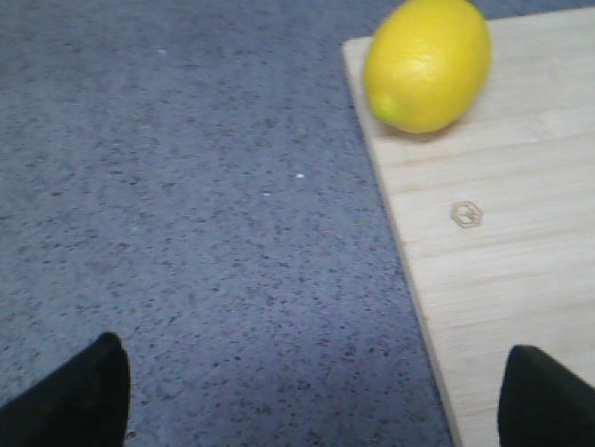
point (562, 146) depth estimate: 33 centimeters
point (119, 300) range from camera: 31 centimeters
viewer distance to point (415, 284): 29 centimeters
